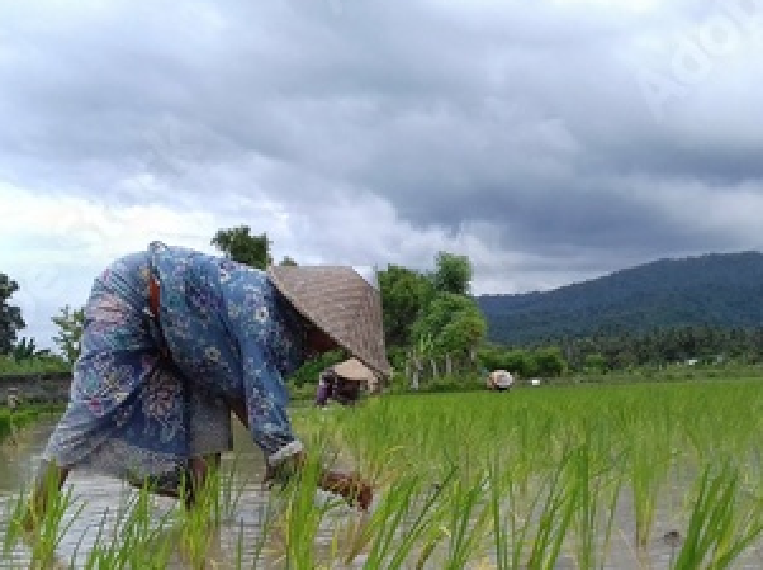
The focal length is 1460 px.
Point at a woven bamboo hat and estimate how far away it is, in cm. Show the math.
Location: (338, 307)
Edges: (269, 267), (389, 363)
Span in the image = sqrt((389 - 269)^2 + (363 - 267)^2) = 154 px
Real span: about 40.0 cm
Distance from the camera = focal length * real span / span in the image = 1460 * 40.0 / 154 = 379.2 cm
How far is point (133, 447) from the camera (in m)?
4.11
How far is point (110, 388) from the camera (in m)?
4.02
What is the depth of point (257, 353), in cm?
367.1
